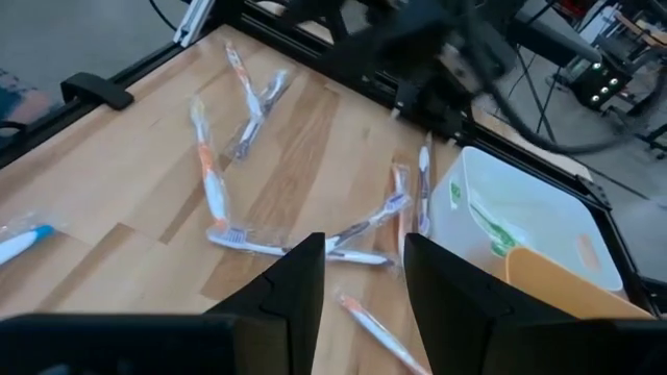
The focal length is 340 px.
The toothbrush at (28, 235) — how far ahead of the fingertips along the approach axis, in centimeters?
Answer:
11.6 cm
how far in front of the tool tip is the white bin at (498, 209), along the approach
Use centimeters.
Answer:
32.8 cm
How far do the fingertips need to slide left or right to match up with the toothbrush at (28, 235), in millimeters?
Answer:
229 mm left
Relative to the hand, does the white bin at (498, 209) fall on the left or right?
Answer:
Right
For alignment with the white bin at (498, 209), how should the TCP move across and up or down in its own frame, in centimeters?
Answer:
21.6 cm right, then 13.4 cm down
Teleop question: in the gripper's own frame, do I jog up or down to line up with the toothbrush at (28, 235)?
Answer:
Down
